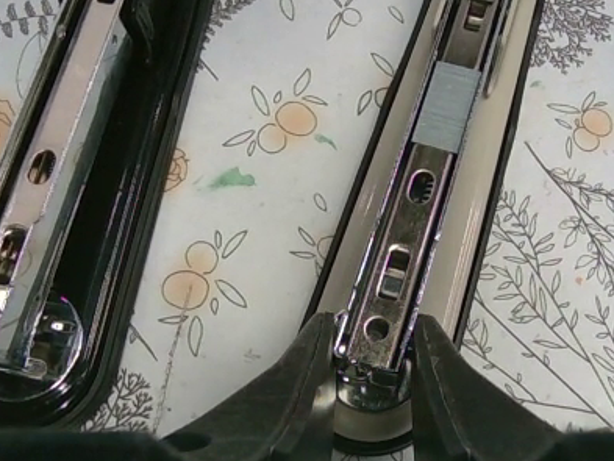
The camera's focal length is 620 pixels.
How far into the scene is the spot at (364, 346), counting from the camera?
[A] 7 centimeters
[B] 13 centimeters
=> [B] 13 centimeters
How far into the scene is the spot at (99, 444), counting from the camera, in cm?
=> 4 centimeters
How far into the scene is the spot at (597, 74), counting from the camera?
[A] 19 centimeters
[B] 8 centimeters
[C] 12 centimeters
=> [A] 19 centimeters
